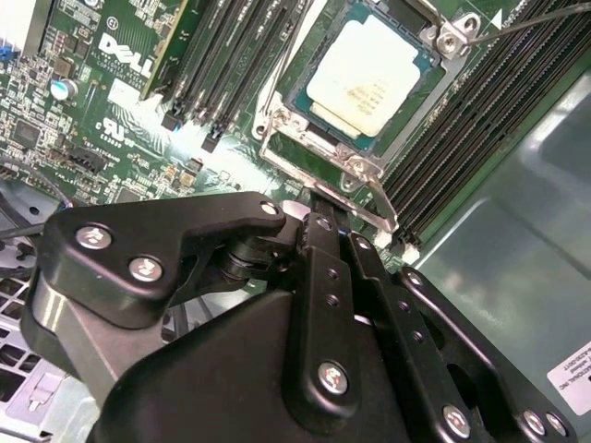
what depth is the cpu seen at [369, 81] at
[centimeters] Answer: Depth: 17 cm.
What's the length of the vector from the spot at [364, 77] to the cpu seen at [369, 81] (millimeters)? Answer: Approximately 3 mm.
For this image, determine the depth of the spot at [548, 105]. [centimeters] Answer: The depth is 19 cm.
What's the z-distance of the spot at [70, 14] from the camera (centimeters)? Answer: I'd say 16 cm.
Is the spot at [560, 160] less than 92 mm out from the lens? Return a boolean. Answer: False
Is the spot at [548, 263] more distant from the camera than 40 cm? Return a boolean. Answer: False
